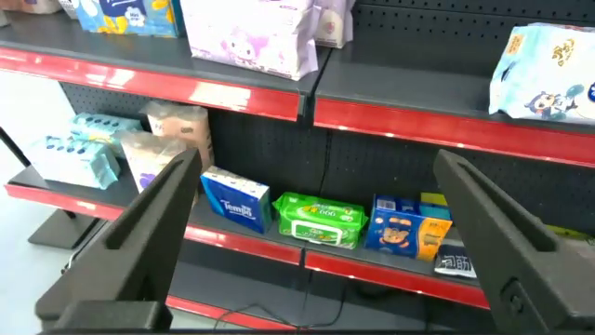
[request] In pixel coordinates with the origin at the top-left and y increasing downward, which has the larger y value: the tissue pack at 75,162 or the green wipes pack at 323,221?
[reply] the green wipes pack
[request] Scanning the image right to left, which of the green wipes pack at 323,221 or the tissue pack at 75,162 would the arm reach last?
[reply] the tissue pack
[request] Switching this landscape shot to portrait by rotating it 90 degrees to the right, is the tissue pack at 75,162 above or below the green wipes pack at 323,221?
[reply] above
